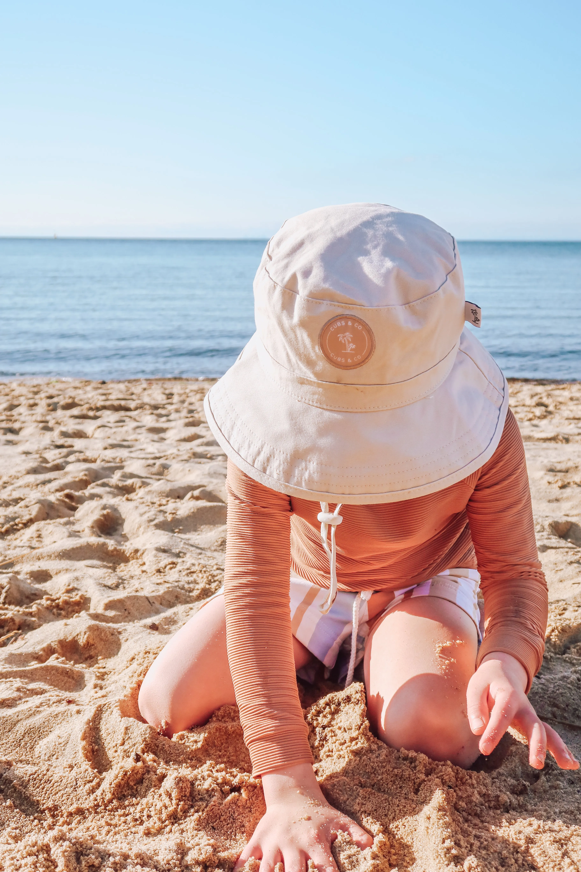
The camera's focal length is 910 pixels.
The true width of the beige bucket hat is 10 inches.
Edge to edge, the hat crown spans 7 inches.
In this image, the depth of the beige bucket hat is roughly 30 inches.
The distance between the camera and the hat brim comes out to 31 inches.
